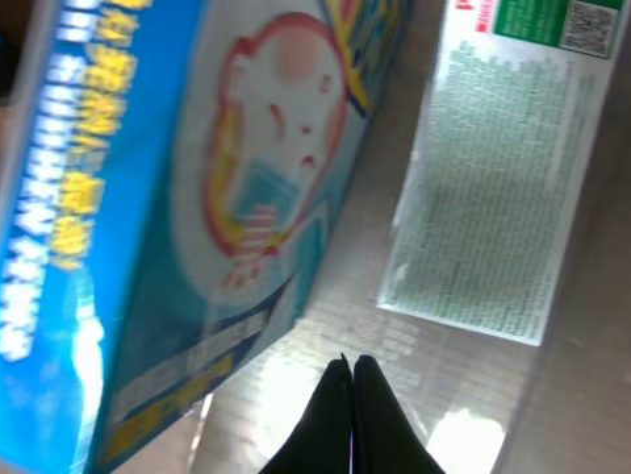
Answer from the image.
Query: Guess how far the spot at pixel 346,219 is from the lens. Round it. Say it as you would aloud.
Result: Sixteen centimetres
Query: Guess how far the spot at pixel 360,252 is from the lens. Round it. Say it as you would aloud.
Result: Sixteen centimetres
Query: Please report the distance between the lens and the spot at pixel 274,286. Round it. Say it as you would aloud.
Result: Twelve centimetres
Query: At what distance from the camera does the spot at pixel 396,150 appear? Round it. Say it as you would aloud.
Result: Fifteen centimetres
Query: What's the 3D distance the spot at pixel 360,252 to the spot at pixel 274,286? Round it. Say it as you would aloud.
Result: Five centimetres
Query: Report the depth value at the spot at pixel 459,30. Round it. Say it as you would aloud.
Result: Thirteen centimetres
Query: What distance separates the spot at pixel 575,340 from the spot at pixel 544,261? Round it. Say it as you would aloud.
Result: Three centimetres
